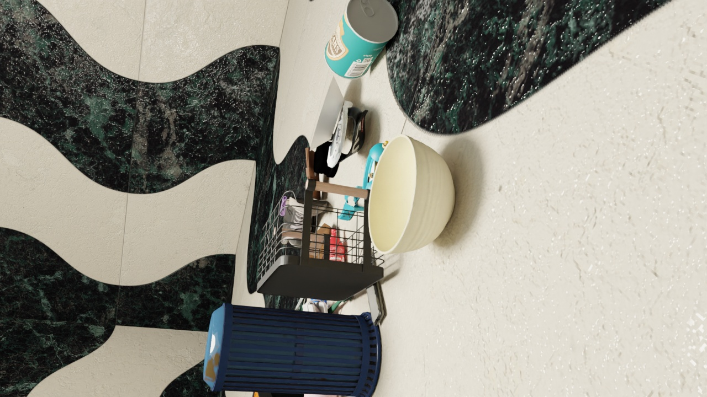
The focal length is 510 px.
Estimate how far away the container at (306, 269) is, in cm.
83.9
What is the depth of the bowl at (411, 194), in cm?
64.0
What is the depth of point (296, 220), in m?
1.190
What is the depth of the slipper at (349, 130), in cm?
101.8
